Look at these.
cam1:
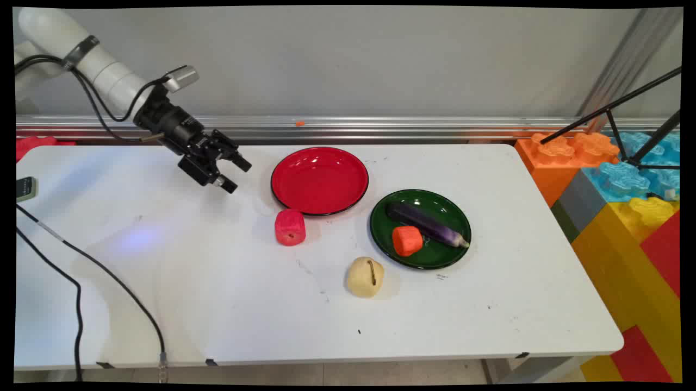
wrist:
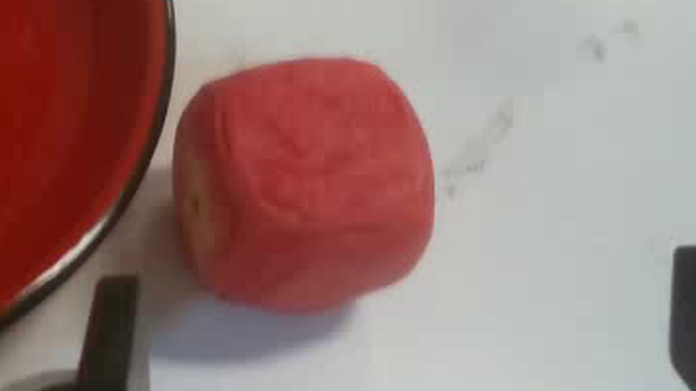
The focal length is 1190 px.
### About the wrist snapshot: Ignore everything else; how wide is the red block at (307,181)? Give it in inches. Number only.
2.7

